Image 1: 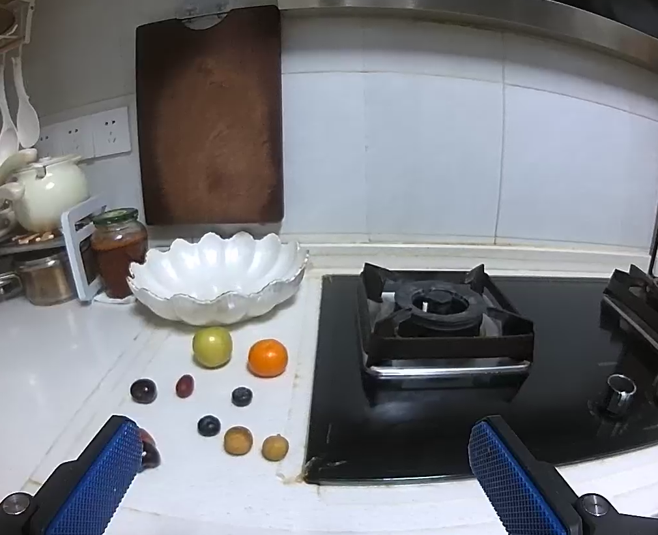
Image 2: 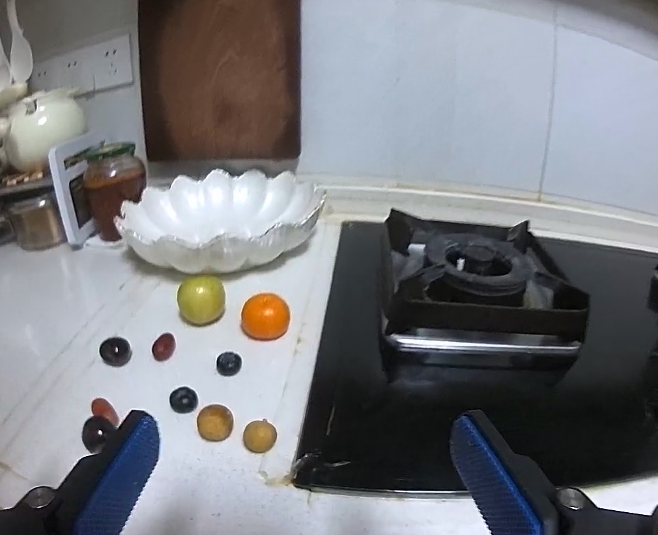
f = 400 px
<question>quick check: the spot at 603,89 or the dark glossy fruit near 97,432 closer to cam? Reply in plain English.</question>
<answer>In the comparison between the spot at 603,89 and the dark glossy fruit near 97,432, the closer to the camera is the dark glossy fruit near 97,432.</answer>
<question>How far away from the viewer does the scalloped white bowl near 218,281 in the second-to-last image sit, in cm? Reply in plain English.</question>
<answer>The distance from the camera to the scalloped white bowl near 218,281 in the second-to-last image is 68 centimeters.</answer>
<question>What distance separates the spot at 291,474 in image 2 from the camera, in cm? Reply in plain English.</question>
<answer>The distance from the camera to the spot at 291,474 in image 2 comes out to 24 centimeters.</answer>
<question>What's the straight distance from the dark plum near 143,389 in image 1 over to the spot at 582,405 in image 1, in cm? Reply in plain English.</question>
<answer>In the real scene, the dark plum near 143,389 in image 1 and the spot at 582,405 in image 1 are separated by 48 centimeters, point to point.</answer>
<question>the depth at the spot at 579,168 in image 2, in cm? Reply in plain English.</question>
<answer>The depth of the spot at 579,168 in image 2 is 58 centimeters.</answer>
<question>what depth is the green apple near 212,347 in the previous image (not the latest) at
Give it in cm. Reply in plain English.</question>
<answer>Relative to the camera, the green apple near 212,347 in the previous image (not the latest) sits at a depth of 44 centimeters.</answer>
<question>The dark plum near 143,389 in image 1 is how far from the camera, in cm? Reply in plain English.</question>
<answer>The distance from the camera to the dark plum near 143,389 in image 1 is 38 centimeters.</answer>
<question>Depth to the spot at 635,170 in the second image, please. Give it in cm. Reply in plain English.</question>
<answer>Seen from the camera, the spot at 635,170 in the second image lies at a depth of 56 centimeters.</answer>
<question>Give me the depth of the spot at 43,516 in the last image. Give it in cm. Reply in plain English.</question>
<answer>The image puts the spot at 43,516 in the last image at a depth of 5 centimeters.</answer>
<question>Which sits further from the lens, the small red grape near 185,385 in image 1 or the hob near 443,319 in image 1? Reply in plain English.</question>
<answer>Seen from the camera, of the hob near 443,319 in image 1 and the small red grape near 185,385 in image 1 the further one is the hob.</answer>
